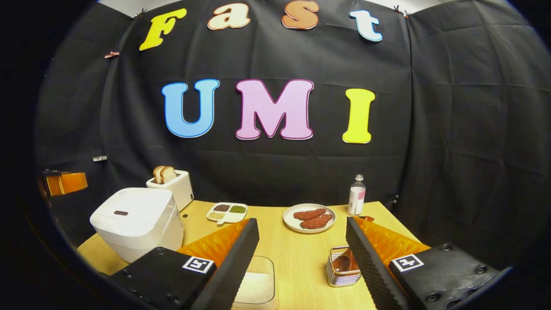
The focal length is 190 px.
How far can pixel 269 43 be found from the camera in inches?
28.86

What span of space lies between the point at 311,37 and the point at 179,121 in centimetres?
82.8

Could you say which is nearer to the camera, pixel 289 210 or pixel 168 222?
pixel 168 222

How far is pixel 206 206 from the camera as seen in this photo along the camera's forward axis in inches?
31.22

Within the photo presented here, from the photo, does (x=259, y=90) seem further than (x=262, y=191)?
No

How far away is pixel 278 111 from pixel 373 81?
1.783 ft

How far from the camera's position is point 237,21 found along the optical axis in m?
0.692

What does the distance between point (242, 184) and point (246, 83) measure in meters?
0.552

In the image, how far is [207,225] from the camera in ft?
2.077

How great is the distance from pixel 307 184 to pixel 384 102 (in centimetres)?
66.0

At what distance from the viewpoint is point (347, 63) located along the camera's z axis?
0.771 metres

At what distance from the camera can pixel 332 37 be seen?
73.5 centimetres

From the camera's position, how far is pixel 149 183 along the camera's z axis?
2.010 feet

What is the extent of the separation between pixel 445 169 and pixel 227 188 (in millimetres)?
1137

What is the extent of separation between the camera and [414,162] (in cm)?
83.3

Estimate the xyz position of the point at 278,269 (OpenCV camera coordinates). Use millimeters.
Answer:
(-8, 364, 414)

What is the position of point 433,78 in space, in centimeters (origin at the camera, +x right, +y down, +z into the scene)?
(86.3, -46.9, 63.8)

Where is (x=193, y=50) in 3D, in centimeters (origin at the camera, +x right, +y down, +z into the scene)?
(-44.8, -58.5, 71.7)

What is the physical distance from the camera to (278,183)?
0.894 metres

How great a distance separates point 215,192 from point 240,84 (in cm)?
62.5

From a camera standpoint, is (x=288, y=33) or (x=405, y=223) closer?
(x=288, y=33)
